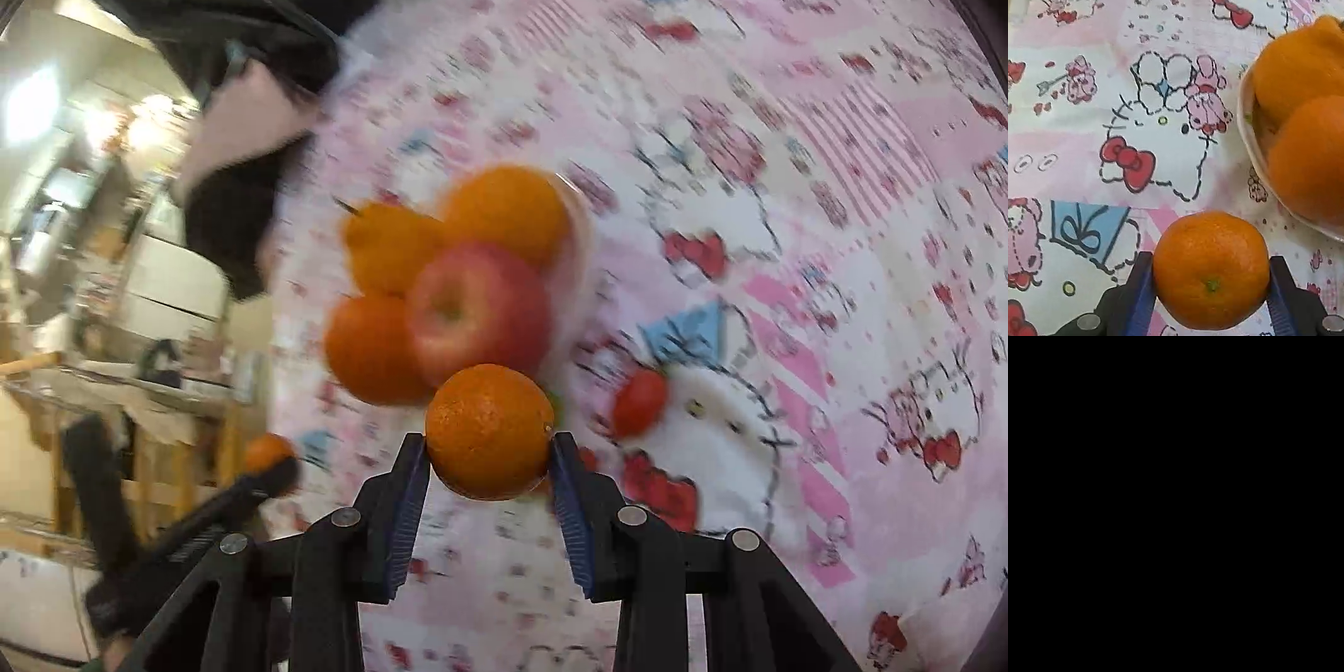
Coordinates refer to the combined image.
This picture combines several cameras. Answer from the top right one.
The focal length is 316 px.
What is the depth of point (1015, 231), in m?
0.17
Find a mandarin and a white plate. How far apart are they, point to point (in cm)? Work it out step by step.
Mandarin: pixel (1210, 268), depth ≈ 9.8 cm
White plate: pixel (1252, 141), depth ≈ 22.2 cm
Gap in the image plane ≈ 6.4 cm
Depth gap = 22.2 − 9.8 = 12.4 cm
Straight-line distance = √(gap in the image plane² + depth gap²) = √(6.4² + 12.4²) = 14.0 cm
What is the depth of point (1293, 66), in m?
0.20
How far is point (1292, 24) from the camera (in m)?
0.31
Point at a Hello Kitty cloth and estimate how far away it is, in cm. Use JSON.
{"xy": [1126, 121], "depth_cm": 23.1}
